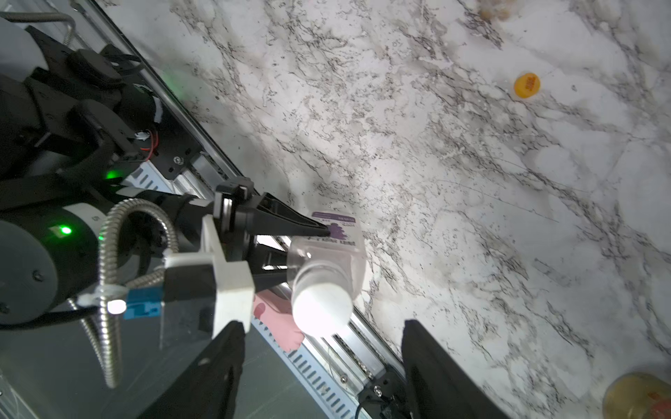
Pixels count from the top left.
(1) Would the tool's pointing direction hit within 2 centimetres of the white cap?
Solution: No.
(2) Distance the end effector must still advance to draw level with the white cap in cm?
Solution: 4.1
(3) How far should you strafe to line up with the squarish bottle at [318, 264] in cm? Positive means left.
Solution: +0.7
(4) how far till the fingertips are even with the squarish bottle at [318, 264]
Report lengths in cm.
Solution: 6.4
